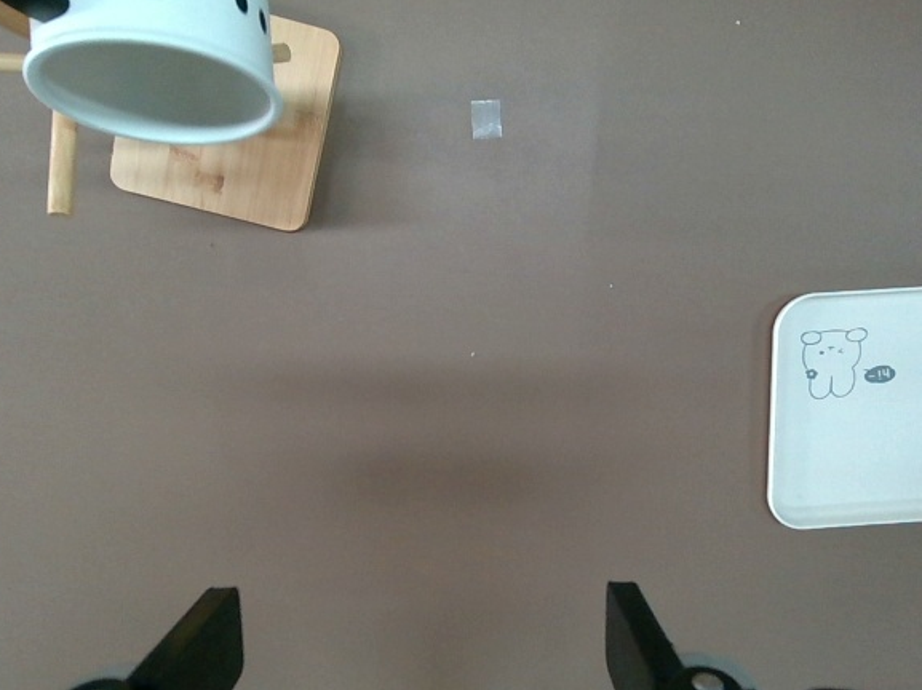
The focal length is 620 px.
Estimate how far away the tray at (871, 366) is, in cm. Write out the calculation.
Actual span ≈ 21.8 cm
Opposite edges: (870, 291), (870, 523)
Span in the image = 523 − 291 = 232 px
Distance from the camera = focal length × actual span / span in the image = 620 × 21.8 / 232 = 58.3 cm
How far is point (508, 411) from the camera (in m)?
0.552
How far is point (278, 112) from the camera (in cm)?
28.7
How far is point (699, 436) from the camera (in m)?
0.560
